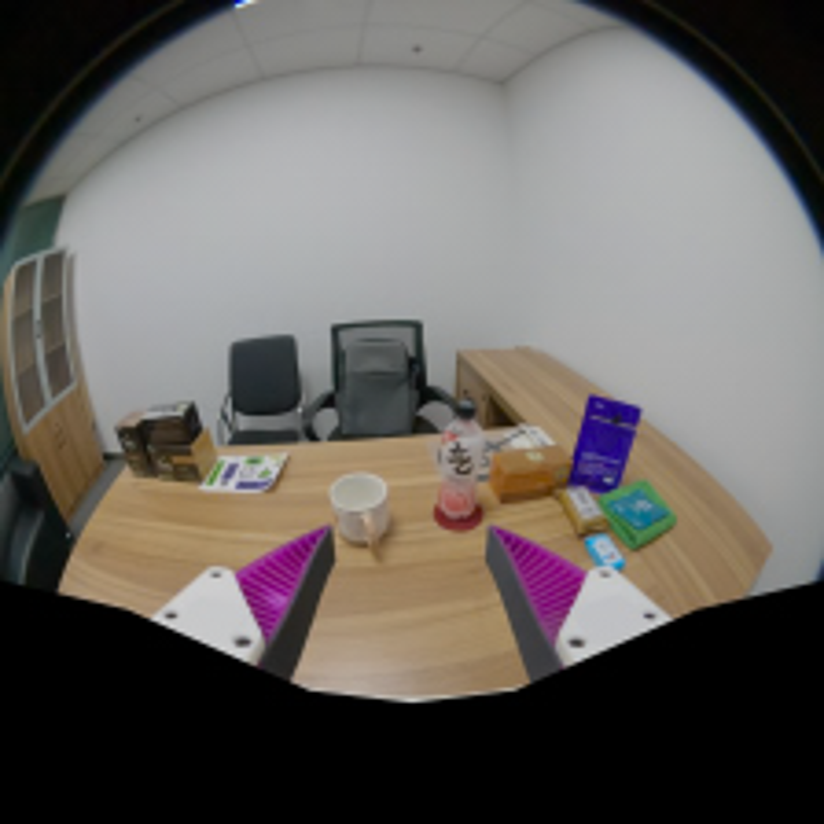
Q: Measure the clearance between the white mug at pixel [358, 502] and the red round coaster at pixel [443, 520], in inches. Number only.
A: 3.6
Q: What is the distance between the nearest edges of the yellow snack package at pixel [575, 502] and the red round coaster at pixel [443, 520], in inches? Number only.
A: 6.3
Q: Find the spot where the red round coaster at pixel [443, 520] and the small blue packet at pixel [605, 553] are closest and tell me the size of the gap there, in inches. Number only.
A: 7.5
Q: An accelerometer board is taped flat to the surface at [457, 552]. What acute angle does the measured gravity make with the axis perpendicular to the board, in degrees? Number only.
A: 0
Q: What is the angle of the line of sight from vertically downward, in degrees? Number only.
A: 64
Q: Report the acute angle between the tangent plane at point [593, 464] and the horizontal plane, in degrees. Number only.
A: 76
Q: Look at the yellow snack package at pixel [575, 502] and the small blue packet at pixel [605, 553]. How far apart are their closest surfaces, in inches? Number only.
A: 0.8
